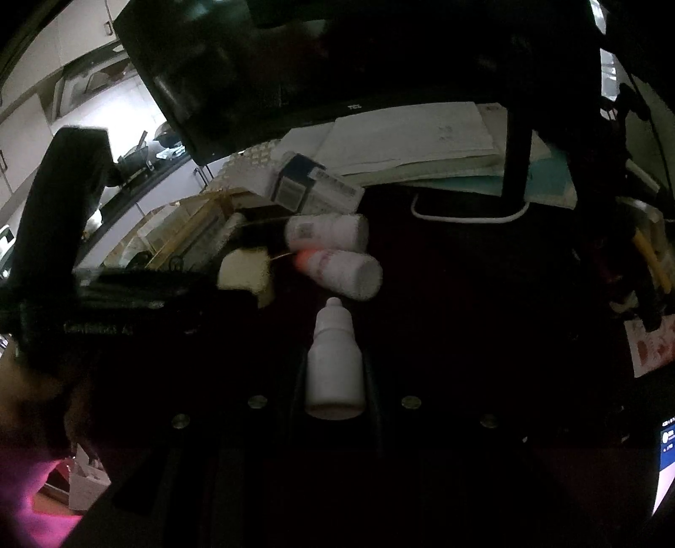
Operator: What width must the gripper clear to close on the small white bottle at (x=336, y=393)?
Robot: 22 mm.
